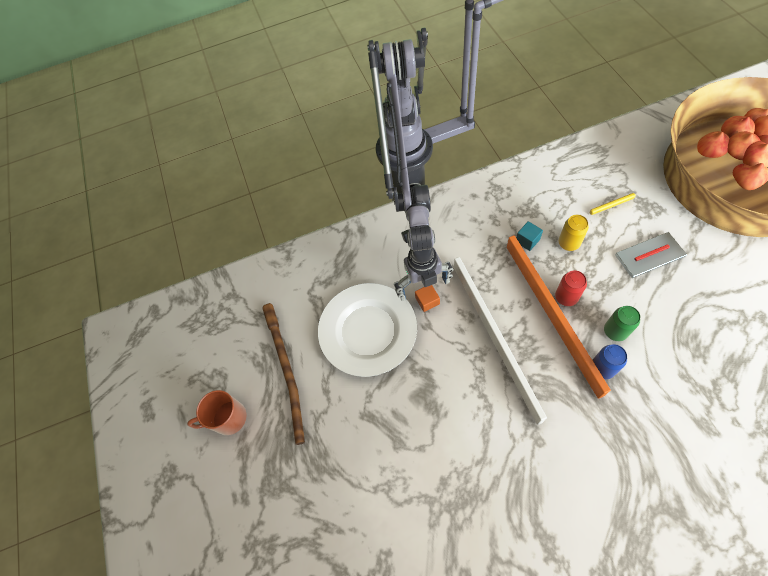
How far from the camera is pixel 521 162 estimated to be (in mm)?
1508

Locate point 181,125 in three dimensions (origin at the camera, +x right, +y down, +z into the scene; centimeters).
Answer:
(-117.4, -94.2, 288.2)

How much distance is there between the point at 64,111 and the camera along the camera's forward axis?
3039 millimetres

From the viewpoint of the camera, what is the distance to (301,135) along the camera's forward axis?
9.030 ft

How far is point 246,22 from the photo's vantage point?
325.4 centimetres

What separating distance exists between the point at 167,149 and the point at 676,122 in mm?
2506

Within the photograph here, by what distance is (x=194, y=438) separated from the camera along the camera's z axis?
1.227 meters

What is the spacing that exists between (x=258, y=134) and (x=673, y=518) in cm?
256.4

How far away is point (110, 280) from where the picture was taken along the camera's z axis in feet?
8.017

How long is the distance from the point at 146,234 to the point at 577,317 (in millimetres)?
2167

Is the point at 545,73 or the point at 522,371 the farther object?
the point at 545,73

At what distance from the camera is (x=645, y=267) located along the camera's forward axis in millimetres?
1299

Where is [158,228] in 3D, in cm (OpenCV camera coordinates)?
(-116.1, -30.6, 255.9)

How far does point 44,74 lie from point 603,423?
12.493 feet

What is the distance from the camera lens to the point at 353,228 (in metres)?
1.460

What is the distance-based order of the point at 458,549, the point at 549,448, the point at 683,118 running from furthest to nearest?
the point at 683,118, the point at 549,448, the point at 458,549

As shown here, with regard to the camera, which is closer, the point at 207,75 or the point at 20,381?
the point at 20,381

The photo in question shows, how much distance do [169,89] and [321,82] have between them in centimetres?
94.7

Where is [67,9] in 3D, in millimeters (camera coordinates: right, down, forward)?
(-1921, -1690, 3016)

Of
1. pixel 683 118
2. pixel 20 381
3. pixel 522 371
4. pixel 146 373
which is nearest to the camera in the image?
pixel 522 371

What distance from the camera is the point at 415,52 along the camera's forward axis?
100.9 centimetres

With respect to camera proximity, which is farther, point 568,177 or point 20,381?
point 20,381

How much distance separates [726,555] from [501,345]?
608mm
